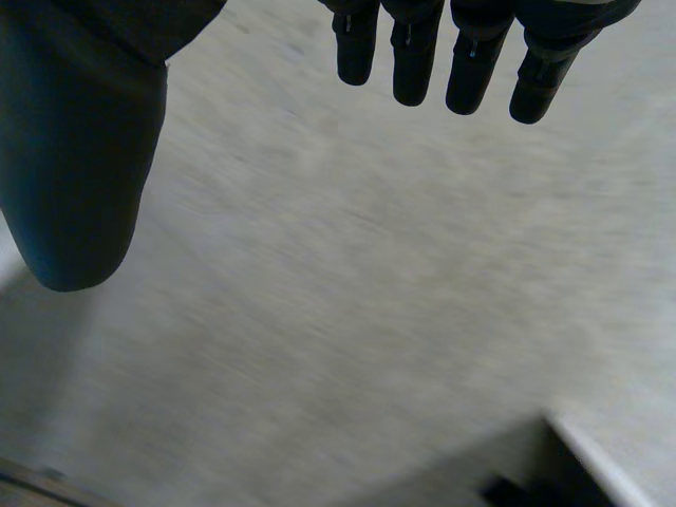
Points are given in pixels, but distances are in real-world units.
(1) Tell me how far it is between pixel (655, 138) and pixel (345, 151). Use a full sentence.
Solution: The Euclidean distance from pixel (655, 138) to pixel (345, 151) measures 52.7 cm.
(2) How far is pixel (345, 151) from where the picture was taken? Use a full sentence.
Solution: Measured from the camera, pixel (345, 151) is 62.1 cm away.
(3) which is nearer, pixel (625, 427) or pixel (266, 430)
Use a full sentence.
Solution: Between pixel (625, 427) and pixel (266, 430), the lens is nearest to pixel (266, 430).
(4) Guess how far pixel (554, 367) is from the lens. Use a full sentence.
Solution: The range from the camera to pixel (554, 367) is 88.0 cm.
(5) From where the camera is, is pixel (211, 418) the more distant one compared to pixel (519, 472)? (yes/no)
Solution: no
